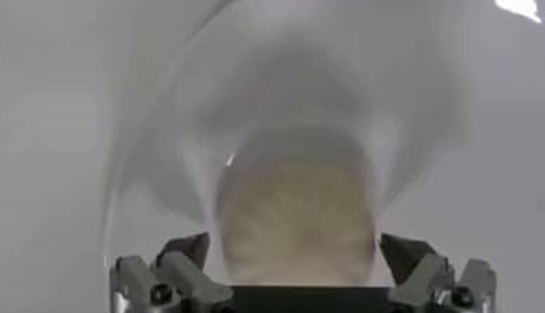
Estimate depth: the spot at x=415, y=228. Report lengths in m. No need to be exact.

Around 0.26 meters.

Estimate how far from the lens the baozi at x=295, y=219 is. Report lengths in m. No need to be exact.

0.25 meters, roughly.

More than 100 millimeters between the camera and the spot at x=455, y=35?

yes

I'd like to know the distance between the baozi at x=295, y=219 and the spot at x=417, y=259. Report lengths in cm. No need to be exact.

Looks like 8 centimeters.

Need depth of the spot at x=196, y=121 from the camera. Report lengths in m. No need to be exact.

Around 0.24 meters.

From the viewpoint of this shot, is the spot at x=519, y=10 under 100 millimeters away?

no

